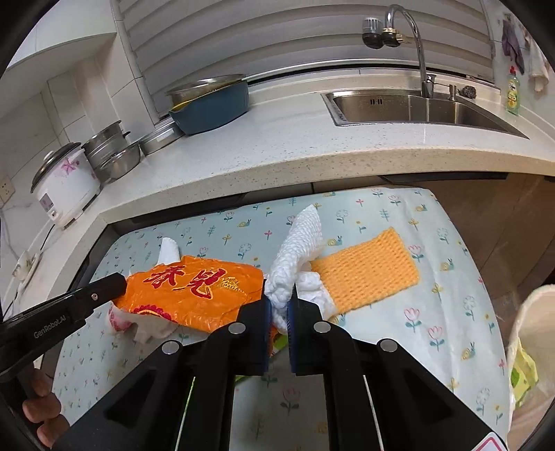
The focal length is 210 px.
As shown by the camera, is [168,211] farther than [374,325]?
Yes

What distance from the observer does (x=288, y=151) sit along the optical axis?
29.9cm

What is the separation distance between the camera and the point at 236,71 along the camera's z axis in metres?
0.659

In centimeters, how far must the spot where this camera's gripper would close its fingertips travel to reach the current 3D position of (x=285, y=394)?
9.7

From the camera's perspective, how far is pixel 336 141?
11.51 inches

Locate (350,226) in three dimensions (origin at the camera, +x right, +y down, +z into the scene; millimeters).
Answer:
(88, -8, 256)

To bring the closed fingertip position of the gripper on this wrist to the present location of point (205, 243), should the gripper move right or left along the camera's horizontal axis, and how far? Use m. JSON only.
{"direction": "left", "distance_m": 0.109}

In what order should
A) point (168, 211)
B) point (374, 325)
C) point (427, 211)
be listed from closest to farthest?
point (374, 325) < point (427, 211) < point (168, 211)

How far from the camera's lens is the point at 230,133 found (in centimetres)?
47.3

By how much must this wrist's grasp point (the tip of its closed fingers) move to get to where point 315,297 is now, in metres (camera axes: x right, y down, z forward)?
(0.025, 0.008, 0.015)

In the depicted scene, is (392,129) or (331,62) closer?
(392,129)

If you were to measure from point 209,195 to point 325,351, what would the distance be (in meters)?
0.313

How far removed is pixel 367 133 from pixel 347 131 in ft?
0.115

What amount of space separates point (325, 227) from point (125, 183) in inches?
21.80

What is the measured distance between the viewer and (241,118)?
571 millimetres

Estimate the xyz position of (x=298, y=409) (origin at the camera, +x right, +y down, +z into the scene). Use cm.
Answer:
(1.6, 14.1, 12.9)

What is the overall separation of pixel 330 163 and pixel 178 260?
0.810 feet

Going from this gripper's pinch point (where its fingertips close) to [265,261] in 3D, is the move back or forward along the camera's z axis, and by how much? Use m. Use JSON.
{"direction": "forward", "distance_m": 0.124}

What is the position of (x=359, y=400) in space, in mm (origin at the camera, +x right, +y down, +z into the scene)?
(22, 46, 43)

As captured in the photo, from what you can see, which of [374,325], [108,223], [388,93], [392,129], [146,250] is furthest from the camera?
[388,93]

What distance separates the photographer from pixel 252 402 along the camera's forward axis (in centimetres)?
14.0

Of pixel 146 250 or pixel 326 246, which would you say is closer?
pixel 326 246

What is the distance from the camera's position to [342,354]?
6.2 cm

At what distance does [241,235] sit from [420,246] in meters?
0.230

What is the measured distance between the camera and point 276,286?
114mm

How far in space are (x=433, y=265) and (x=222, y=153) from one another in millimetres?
379

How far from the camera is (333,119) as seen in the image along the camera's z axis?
37.1 centimetres
